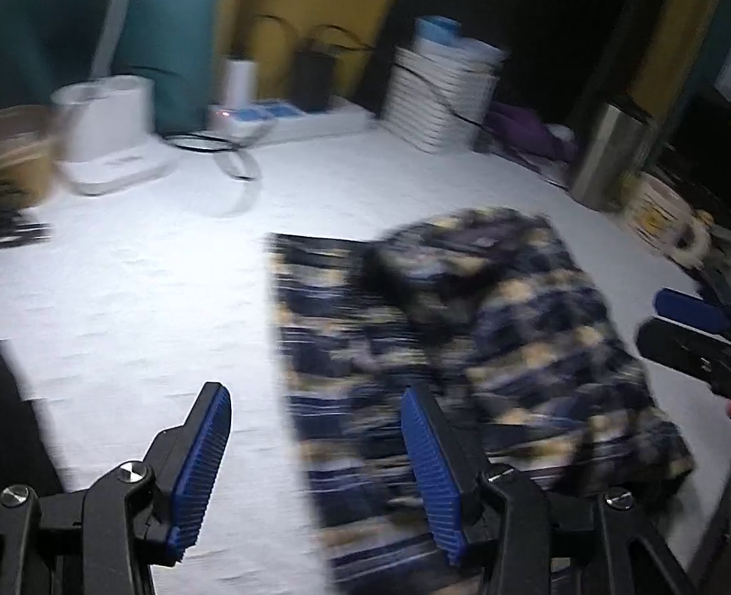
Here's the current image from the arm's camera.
> ok so the surface at x=138, y=70 and the surface at x=36, y=440, which one is further away from the camera in this shot
the surface at x=138, y=70
> Let me know how far beyond the surface at x=51, y=249 the surface at x=296, y=214 sits along the viewing direction. (in centimeters)
approximately 10.5 cm
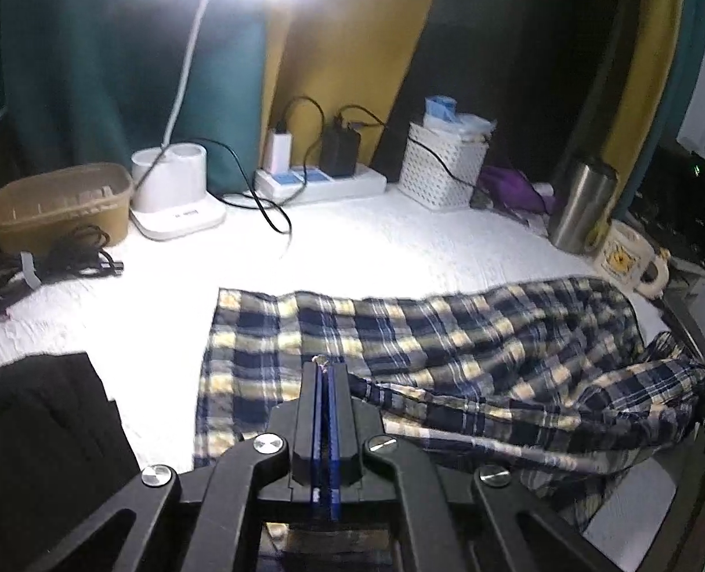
> ok so the surface at x=582, y=131 and the surface at x=398, y=330, which one is further away from the camera in this shot
the surface at x=582, y=131
> Let me know how far beyond the surface at x=194, y=274 the surface at x=423, y=110 sits along the viewing direction. (in centimeters)
approximately 20.1 cm
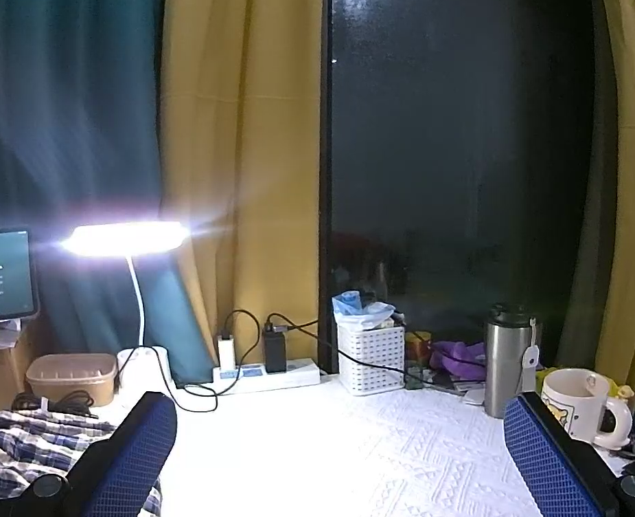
> ok so the surface at x=403, y=50 and the surface at x=121, y=165, which one is further away from the camera in this shot
the surface at x=403, y=50
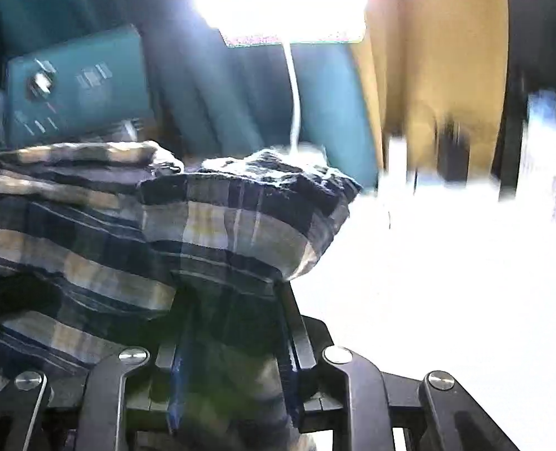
> ok so the surface at x=84, y=355 and the surface at x=25, y=72, which one is further away from the camera in this shot
the surface at x=25, y=72
